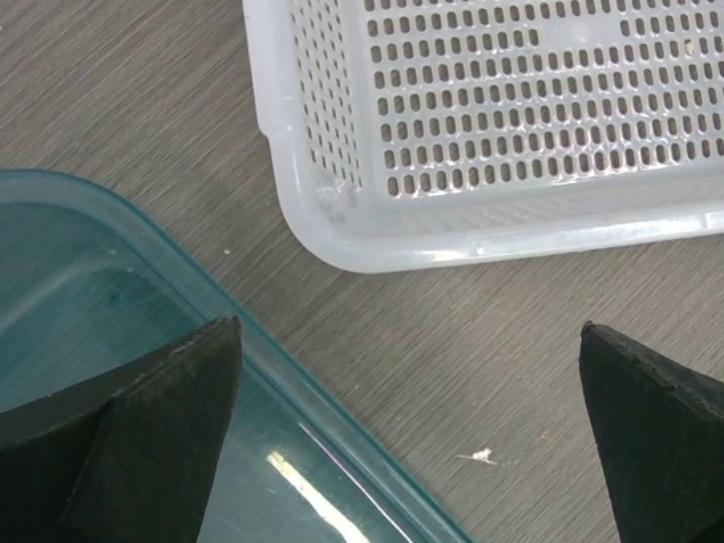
(1) How far does pixel <129, 475> lie from the point of view of this shot?
[A] 141 millimetres
[B] 96 millimetres
[C] 207 millimetres
[D] 304 millimetres
Solution: B
(2) Checking: how far is pixel <327, 307> from my camera right now?
[A] 472 millimetres
[B] 335 millimetres
Solution: B
(3) Guess how far pixel <332, 51> is from the lens.
[A] 198 millimetres
[B] 127 millimetres
[C] 308 millimetres
[D] 479 millimetres
Solution: C
(4) Let me know the depth of pixel <488, 134>.
[A] 334 millimetres
[B] 197 millimetres
Solution: A
